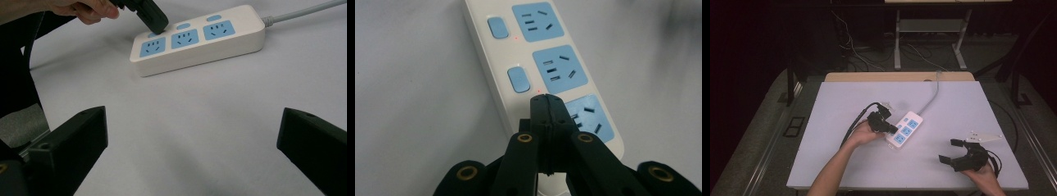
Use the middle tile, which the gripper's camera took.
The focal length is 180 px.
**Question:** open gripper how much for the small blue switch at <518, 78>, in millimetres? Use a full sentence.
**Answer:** The small blue switch at <518, 78> is approximately 11 millimetres in width.

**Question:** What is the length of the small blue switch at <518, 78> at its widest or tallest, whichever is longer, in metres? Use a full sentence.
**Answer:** In the real world, the longest dimension of the small blue switch at <518, 78> is about 0.018 metres.

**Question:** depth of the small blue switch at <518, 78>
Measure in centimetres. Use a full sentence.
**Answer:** From where the picture was taken, the small blue switch at <518, 78> is about 11.9 centimetres away.

